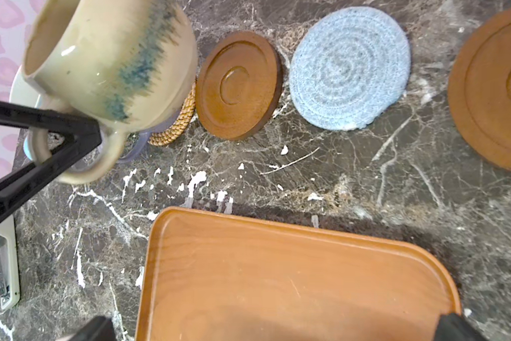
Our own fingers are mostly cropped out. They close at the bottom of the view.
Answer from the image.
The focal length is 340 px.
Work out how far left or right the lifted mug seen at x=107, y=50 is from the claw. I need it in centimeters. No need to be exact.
9 centimeters left
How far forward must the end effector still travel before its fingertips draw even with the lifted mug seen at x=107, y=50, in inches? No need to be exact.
5 inches
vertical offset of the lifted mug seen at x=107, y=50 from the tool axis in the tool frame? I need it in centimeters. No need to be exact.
5 centimeters up
